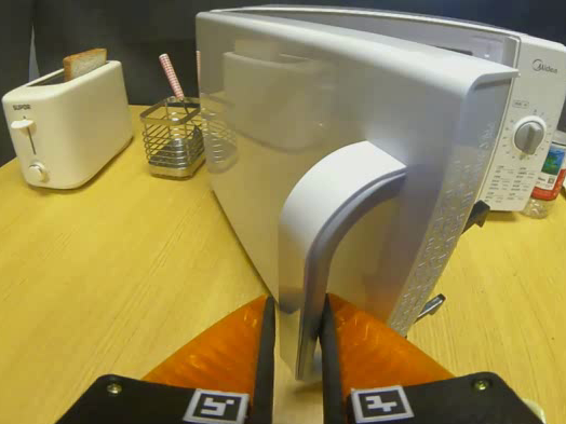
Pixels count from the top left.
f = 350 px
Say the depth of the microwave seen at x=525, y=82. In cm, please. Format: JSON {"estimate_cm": 26.9}
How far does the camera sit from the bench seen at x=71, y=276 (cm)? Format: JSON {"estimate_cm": 32.8}
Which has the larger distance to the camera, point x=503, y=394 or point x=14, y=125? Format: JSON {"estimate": "point x=14, y=125"}
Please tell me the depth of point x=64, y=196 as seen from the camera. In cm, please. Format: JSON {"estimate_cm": 45.4}
